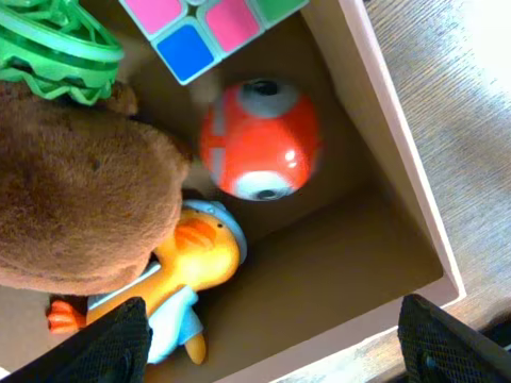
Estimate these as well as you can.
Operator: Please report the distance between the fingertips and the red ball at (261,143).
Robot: 7.9 centimetres.
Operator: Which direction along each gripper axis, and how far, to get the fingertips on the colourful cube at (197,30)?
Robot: Left by 2.7 centimetres / up by 7.0 centimetres / forward by 6.2 centimetres.
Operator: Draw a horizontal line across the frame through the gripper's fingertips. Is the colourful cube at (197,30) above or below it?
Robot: Above.
